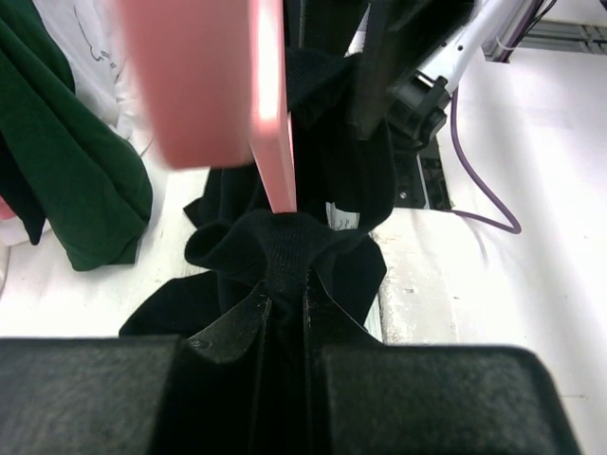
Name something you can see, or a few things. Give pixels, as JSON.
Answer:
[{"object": "t-shirt", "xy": [228, 242]}]

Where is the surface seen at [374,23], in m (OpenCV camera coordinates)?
(0.023, -0.074, 0.131)

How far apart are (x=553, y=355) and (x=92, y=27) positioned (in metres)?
0.726

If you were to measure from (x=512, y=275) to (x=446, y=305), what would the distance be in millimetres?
112

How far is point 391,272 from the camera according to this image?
1.555 feet

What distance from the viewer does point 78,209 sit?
36.1cm

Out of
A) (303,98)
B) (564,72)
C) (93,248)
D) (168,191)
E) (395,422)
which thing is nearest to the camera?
(395,422)

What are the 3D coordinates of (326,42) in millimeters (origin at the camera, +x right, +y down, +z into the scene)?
(8, -84, 163)

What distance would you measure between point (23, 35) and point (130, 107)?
241 millimetres

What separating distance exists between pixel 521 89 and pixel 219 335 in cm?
79.0

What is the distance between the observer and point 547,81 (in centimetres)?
70.9

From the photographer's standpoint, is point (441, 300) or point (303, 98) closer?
point (303, 98)

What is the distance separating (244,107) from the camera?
0.231 feet

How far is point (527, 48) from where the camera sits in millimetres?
756

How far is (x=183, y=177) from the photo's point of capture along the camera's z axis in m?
0.514

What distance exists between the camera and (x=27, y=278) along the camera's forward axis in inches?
16.65

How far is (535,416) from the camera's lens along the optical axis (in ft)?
0.096

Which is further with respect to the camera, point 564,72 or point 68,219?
point 564,72
